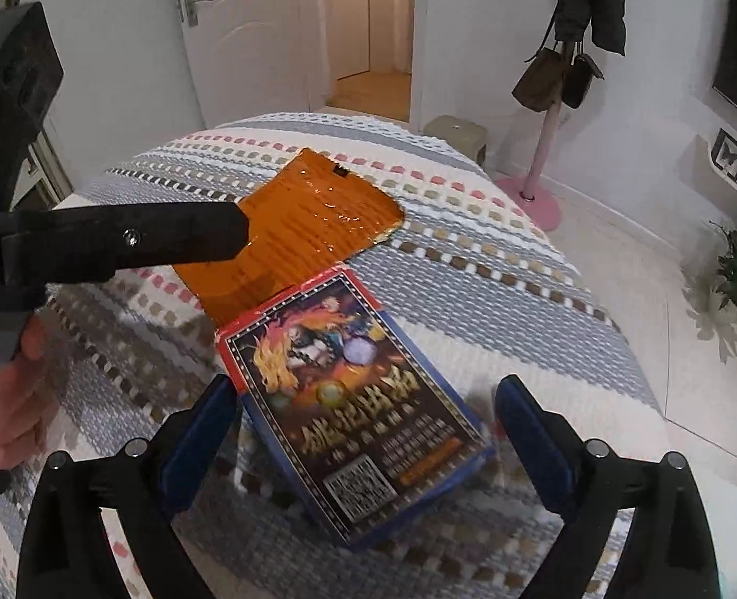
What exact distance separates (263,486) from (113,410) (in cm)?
8.5

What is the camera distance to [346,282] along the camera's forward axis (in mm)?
124

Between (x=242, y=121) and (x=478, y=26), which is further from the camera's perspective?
(x=478, y=26)

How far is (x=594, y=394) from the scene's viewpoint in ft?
0.371

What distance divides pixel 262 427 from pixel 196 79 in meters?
1.687

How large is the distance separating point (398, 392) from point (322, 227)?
95 mm

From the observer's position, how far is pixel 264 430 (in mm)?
95

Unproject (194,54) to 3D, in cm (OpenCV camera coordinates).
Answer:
(-80.7, -112.6, 103.3)

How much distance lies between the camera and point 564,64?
731 millimetres

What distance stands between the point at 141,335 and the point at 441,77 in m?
1.652

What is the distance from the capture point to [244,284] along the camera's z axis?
14.6 cm

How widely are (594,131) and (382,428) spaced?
1.578 meters

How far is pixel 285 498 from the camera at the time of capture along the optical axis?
0.099 m

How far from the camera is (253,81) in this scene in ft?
4.746

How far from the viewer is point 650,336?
927 millimetres

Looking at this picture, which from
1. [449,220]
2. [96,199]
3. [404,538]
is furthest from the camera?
[96,199]

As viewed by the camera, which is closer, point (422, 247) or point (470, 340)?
point (470, 340)

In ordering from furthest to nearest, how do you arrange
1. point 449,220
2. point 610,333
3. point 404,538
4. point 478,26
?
point 478,26 → point 449,220 → point 610,333 → point 404,538

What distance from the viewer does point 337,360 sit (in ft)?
0.354

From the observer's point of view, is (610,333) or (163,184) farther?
(163,184)

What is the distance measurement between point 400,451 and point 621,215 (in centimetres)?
173.1

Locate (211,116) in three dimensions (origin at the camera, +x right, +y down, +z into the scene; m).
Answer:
(-0.807, -0.936, 1.350)

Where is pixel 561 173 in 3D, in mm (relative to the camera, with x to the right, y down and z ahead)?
(930, -604, 1299)
